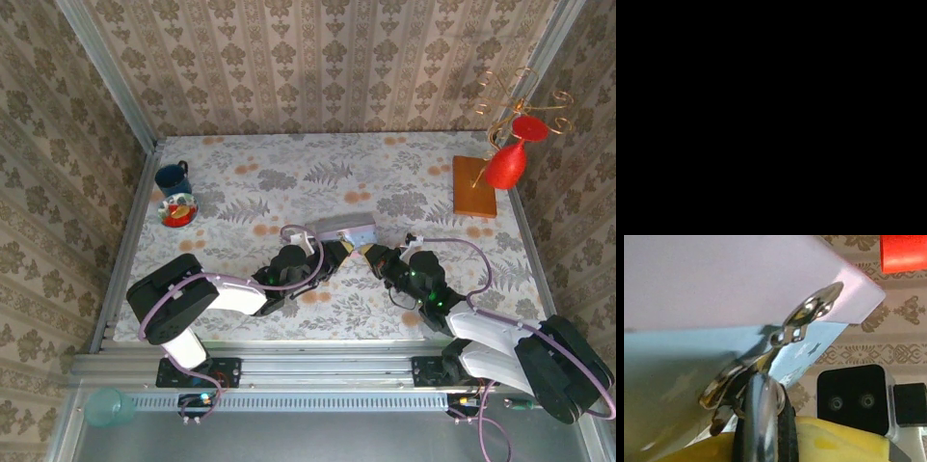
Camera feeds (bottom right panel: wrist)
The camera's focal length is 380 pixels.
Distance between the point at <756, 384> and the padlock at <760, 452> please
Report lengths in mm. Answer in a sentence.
The distance separating the point at <756, 384> and the padlock at <760, 452> is roughly 13 millimeters.

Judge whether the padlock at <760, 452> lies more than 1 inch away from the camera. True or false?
True

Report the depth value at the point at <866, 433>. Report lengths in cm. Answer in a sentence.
Relative to the camera, the point at <866, 433> sits at a depth of 13.3 centimeters.

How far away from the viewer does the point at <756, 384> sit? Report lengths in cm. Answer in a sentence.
In camera coordinates, the point at <756, 384> has a depth of 7.6 centimeters.

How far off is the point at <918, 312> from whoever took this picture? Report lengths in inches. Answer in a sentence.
In camera coordinates, the point at <918, 312> has a depth of 24.1 inches.

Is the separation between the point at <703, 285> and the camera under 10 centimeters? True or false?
True

